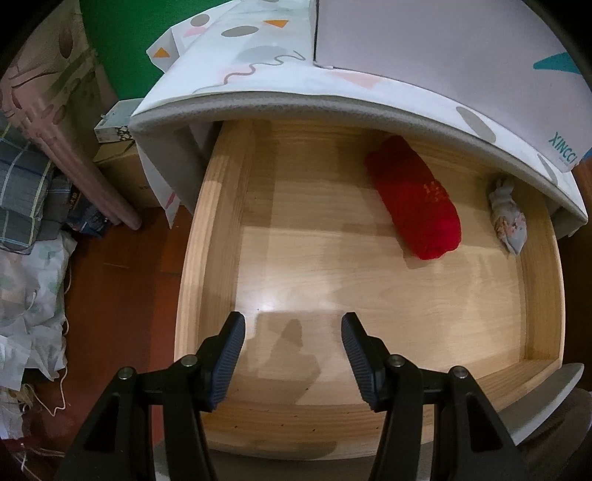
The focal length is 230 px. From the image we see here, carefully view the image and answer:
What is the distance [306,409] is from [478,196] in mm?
320

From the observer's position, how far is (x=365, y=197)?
213 mm

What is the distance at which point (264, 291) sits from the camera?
18.4 centimetres

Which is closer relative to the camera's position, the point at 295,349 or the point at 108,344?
the point at 295,349

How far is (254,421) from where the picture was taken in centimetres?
11.6

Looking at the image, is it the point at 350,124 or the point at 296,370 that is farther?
the point at 296,370

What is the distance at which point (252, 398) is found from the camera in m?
0.16

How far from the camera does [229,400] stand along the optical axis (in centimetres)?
15.4

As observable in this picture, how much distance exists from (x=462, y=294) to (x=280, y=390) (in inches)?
7.88

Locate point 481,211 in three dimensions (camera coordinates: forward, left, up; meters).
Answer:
(0.215, -0.244, 0.056)

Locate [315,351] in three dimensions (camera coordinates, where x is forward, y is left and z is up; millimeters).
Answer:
(171, -18, -78)

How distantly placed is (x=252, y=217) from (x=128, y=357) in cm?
51.9

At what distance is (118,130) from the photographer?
1.049 feet

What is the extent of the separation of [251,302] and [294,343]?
48 mm

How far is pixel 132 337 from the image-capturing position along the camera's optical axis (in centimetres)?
43.1

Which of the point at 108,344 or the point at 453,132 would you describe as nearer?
the point at 453,132

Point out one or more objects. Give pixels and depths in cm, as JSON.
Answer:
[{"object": "padded ledge", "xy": [296, 107], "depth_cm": 8.2}, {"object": "drawer", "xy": [370, 281], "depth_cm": 18.9}, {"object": "red roll", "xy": [414, 196], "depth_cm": 16.8}]

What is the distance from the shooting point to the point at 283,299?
0.18 meters
